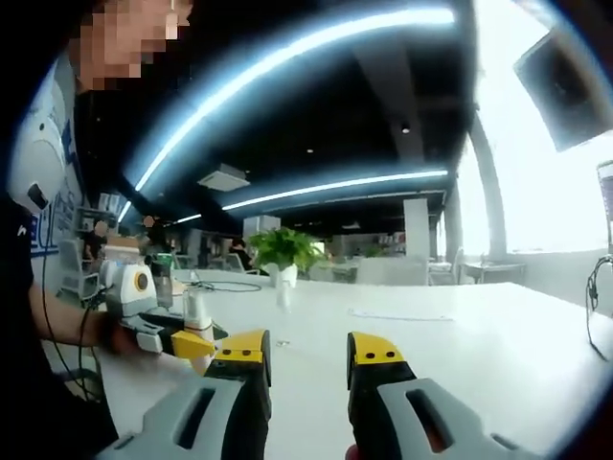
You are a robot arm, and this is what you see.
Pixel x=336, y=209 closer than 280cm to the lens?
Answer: No.
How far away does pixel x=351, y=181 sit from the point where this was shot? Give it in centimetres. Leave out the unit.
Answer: 409.3
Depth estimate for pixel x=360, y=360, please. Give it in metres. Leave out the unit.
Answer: 0.076
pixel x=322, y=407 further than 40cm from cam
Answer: No.
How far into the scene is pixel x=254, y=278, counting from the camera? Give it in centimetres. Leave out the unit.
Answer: 139.2
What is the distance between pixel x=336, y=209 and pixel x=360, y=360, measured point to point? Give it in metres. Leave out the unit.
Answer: 5.609
